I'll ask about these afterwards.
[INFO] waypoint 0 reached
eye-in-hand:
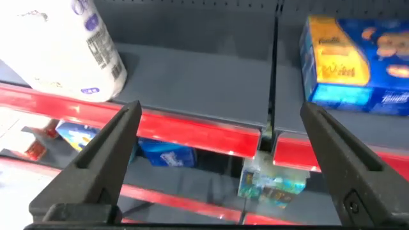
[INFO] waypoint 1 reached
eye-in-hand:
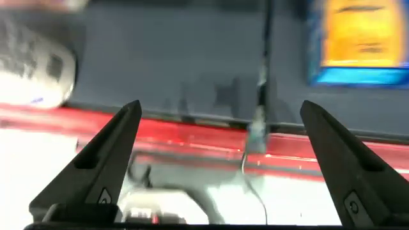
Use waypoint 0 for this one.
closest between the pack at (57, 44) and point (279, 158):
the pack at (57, 44)
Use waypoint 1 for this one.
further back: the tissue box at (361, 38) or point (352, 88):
point (352, 88)
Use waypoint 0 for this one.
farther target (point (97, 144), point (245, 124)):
point (245, 124)
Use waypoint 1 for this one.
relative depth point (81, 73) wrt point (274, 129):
4.2 cm
